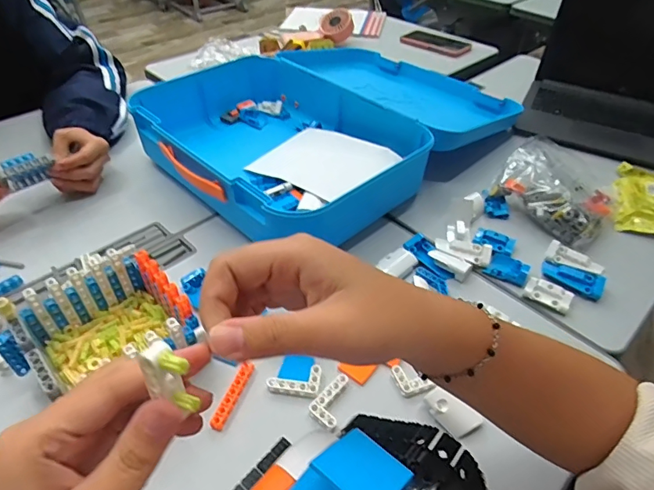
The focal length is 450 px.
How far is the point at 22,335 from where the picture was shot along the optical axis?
0.382m

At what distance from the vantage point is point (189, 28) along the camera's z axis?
2538 millimetres

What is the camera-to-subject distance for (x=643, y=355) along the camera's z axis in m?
1.212

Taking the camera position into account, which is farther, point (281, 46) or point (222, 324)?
point (281, 46)

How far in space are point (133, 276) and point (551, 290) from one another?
0.472 m

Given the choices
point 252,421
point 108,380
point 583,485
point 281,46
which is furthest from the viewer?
point 281,46

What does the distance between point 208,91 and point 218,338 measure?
656 mm

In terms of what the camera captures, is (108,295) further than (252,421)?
Yes

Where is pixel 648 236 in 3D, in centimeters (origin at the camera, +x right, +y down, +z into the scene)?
(43.0, -1.2, 60.5)

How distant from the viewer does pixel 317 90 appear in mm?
746

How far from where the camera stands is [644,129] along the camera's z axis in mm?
783

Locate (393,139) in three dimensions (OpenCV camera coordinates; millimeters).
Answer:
(101, -159, 684)

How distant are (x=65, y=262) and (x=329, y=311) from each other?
1.610 feet

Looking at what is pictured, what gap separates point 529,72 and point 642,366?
0.828 meters

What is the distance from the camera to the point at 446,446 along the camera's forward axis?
30.0cm

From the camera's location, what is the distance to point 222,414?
41.4 centimetres

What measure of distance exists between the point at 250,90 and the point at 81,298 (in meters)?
0.491

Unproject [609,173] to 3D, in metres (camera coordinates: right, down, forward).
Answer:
(0.449, -0.113, 0.720)

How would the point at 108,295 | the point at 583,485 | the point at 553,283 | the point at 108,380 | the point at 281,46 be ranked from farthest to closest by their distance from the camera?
the point at 281,46 → the point at 553,283 → the point at 108,295 → the point at 583,485 → the point at 108,380

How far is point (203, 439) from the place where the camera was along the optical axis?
1.318 ft

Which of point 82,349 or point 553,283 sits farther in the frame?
point 553,283

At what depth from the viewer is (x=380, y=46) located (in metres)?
1.071

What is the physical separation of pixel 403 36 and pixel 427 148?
23.00 inches
